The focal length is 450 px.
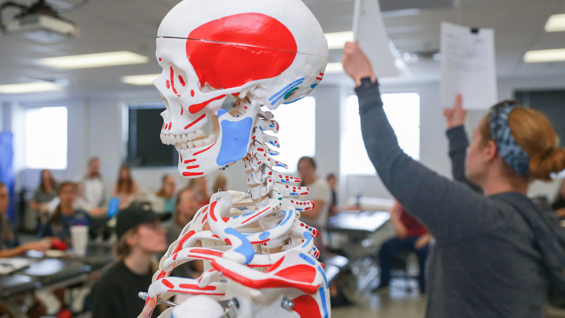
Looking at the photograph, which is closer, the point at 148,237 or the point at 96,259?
the point at 148,237

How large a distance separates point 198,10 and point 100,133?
8.64 m

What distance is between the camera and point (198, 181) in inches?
181

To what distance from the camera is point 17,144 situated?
30.2 ft

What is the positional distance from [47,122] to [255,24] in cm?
976

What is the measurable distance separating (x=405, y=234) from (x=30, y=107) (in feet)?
26.6

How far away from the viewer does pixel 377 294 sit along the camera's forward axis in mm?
4750

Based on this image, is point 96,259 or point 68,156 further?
point 68,156

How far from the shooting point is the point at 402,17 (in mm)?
3742

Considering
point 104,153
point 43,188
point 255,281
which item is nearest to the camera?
point 255,281

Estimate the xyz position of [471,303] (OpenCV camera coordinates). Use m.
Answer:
(0.44, 0.34, 1.04)

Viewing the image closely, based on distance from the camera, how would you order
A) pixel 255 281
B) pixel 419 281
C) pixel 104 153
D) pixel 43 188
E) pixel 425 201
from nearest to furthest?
pixel 255 281
pixel 425 201
pixel 419 281
pixel 43 188
pixel 104 153

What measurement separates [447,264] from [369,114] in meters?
0.42

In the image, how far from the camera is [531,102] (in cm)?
674

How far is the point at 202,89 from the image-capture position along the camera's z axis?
0.72 metres

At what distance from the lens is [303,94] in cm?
76

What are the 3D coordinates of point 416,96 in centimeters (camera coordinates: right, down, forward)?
(214, -99, 715)

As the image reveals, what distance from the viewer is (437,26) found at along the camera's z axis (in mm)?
4082

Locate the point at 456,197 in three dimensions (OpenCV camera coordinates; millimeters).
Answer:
(397, 88, 1024)

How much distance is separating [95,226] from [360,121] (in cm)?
402

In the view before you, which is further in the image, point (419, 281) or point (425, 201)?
point (419, 281)

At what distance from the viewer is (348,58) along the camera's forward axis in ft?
3.42

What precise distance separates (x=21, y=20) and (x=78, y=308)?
2593 mm
